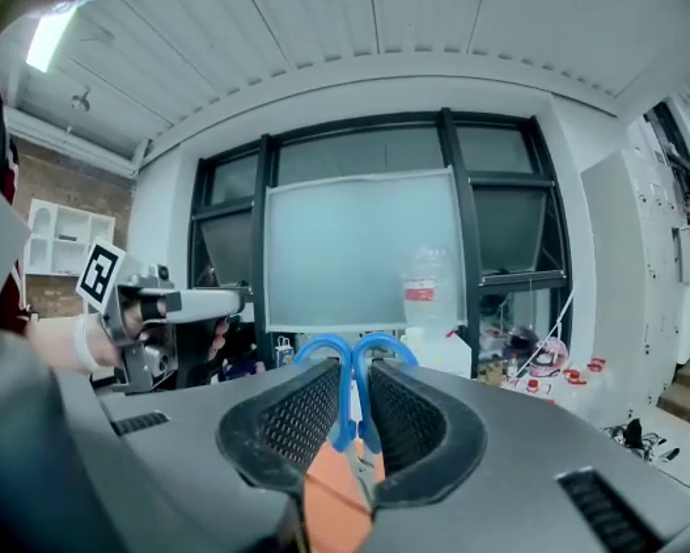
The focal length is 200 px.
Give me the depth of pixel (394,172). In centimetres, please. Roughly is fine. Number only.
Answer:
145
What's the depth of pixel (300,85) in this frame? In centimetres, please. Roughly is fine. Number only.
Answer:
119
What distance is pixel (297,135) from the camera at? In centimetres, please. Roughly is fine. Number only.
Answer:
162
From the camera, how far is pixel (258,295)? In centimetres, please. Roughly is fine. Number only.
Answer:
164
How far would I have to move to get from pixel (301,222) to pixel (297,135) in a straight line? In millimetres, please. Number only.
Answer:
888
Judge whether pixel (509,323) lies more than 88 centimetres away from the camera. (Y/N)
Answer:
Y.
